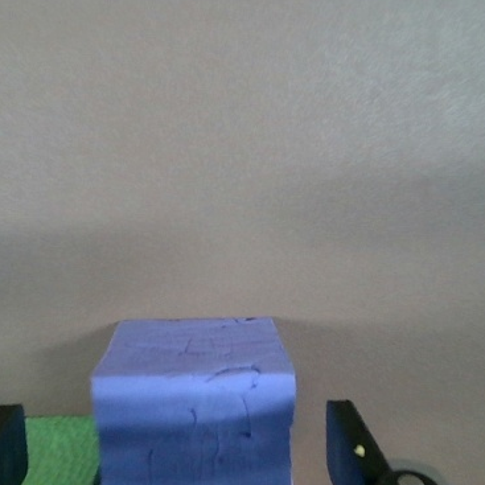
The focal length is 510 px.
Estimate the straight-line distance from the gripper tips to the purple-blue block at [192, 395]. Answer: ~19 mm
